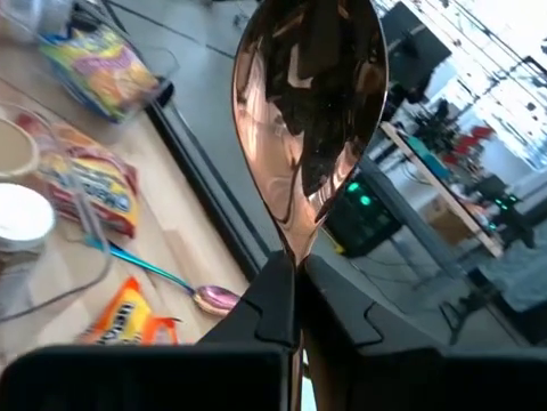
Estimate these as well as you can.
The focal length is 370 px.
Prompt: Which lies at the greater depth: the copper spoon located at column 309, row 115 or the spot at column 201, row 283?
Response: spot at column 201, row 283

